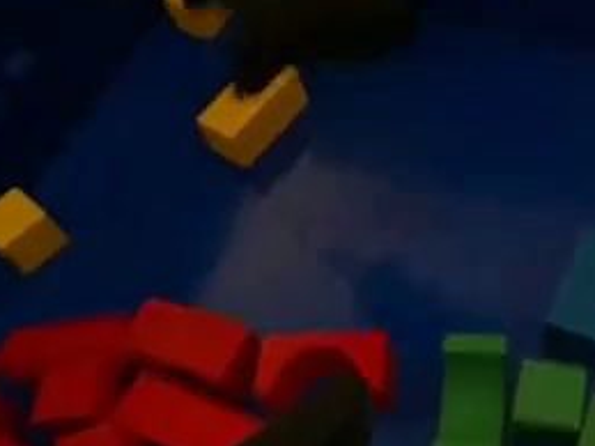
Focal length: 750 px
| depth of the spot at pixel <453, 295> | 381 millimetres |
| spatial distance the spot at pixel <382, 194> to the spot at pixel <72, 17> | 222 millimetres |
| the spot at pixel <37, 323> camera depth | 444 millimetres |
